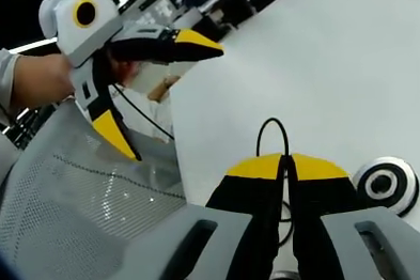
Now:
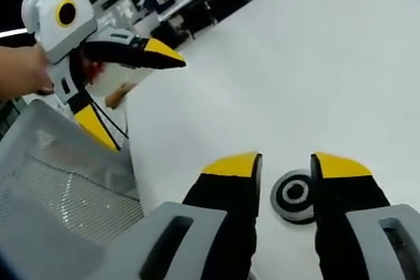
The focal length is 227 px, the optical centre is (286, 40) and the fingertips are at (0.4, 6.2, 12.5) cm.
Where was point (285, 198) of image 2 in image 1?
[369, 192]
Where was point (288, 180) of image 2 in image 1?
[369, 171]
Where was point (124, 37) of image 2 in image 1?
[152, 32]
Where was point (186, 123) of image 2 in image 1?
[232, 115]
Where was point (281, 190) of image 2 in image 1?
[364, 183]
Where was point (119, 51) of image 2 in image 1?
[148, 47]
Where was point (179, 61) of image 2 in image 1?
[216, 50]
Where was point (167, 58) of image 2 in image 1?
[202, 47]
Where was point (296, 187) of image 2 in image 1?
[382, 179]
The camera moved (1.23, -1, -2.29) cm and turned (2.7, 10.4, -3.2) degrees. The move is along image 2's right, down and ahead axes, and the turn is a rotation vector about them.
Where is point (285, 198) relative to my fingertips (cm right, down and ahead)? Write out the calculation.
Match in image 1: (369, 192)
Lens distortion: too large to triangulate
Estimated depth ≈ 13.3 cm
Right of the camera ≈ -0.1 cm
Down from the camera ≈ 11.2 cm
Offset = (right, down, depth) − fingertips = (-0.1, 11.2, 13.3) − (0.4, 6.2, 12.5) = (-0.5, 5.0, 0.8) cm
Between the fingers? no
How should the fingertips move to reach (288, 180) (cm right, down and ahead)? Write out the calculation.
Match in image 1: (369, 171)
Lens distortion: too large to triangulate
Estimated depth ≈ 14.6 cm
Right of the camera ≈ 0.1 cm
Down from the camera ≈ 10.4 cm
Offset = (right, down, depth) − fingertips = (0.1, 10.4, 14.6) − (0.4, 6.2, 12.5) = (-0.3, 4.2, 2.1) cm
Between the fingers? no
